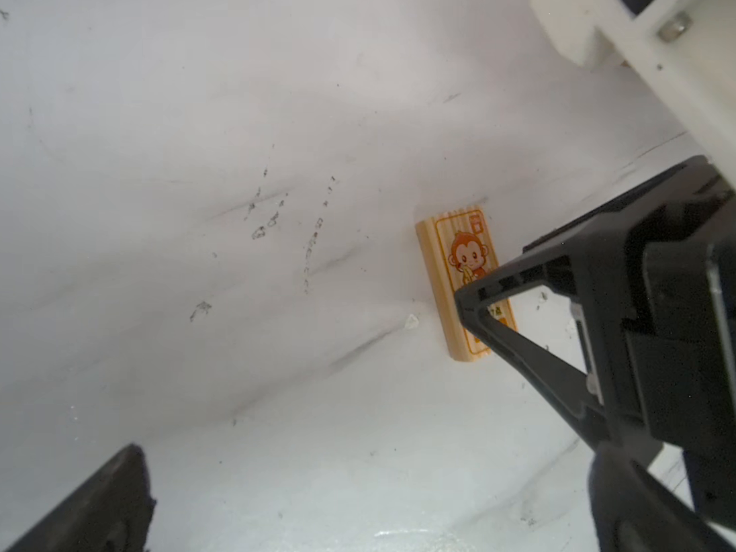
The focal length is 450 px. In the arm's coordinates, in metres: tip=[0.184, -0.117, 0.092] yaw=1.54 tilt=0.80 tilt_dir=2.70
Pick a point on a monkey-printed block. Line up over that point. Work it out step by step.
Monkey-printed block: pixel (461, 258)
Going straight down, the gripper lands at: (281, 414)
Error right in the picture ~ 0.073 m
Error up in the picture ~ 0.057 m
Picture right, in the arm's axes = (cos(yaw), sin(yaw)) = (cos(1.54), sin(1.54)) = (0.031, 1.000)
Picture up, in the arm's axes = (-sin(yaw), cos(yaw)) = (-1.000, 0.031)
Move = error right * picture right + error up * picture up = 0.073 * (0.031, 1.000) + 0.057 * (-1.000, 0.031) = (-0.055, 0.075) m
New position = tip + move = (0.184, -0.117) + (-0.055, 0.075) = (0.129, -0.042) m
Distance to move = sqrt((-0.055)**2 + 0.075**2) = 0.093 m
Lined up already (within 0.02 m)? 0.093 >= 0.02, so no
